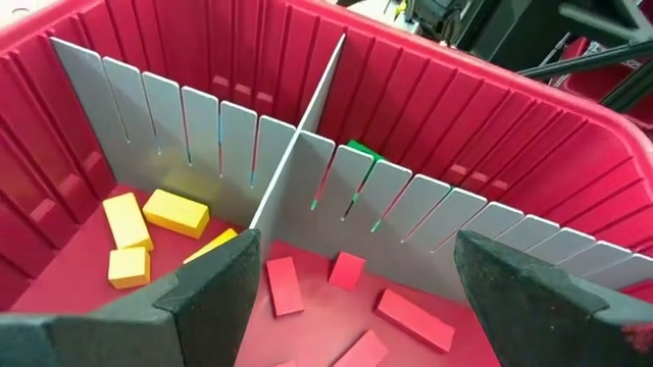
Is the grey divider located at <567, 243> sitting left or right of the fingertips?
Right, that's it.

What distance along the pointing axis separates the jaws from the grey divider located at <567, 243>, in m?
Approximately 0.145 m.

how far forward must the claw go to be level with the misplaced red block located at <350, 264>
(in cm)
The misplaced red block located at <350, 264> is 23.1 cm ahead.

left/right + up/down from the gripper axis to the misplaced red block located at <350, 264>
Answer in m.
The alignment correction needed for the misplaced red block located at <350, 264> in the gripper's frame is 0.013 m to the right and 0.160 m down.

